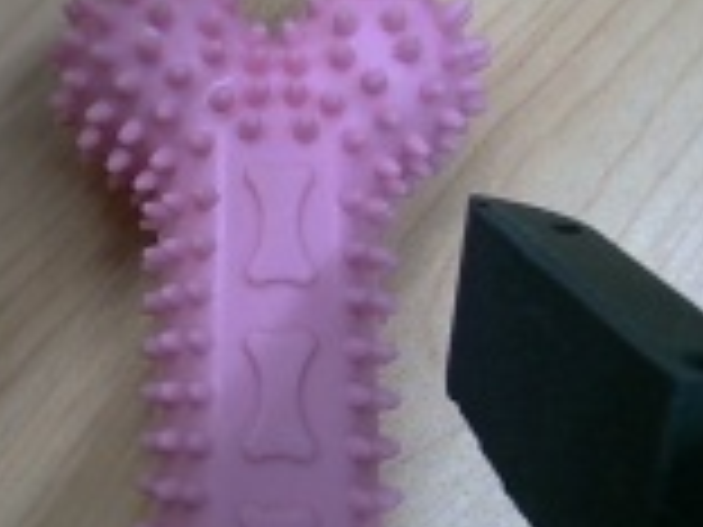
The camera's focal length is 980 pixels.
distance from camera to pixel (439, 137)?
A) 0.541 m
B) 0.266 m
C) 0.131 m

C)

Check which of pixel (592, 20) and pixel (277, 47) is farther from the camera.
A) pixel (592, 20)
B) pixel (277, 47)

A)

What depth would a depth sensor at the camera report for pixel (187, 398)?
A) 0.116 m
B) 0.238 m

A)

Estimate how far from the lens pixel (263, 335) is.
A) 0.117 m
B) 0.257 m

A)

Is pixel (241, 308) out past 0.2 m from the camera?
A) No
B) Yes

A)

